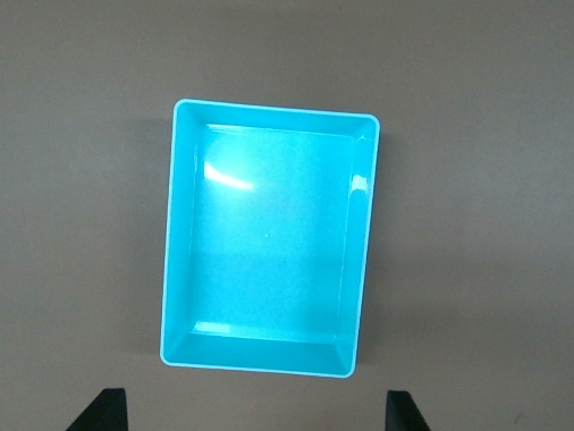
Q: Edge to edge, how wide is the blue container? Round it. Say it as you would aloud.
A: Twenty-five centimetres.
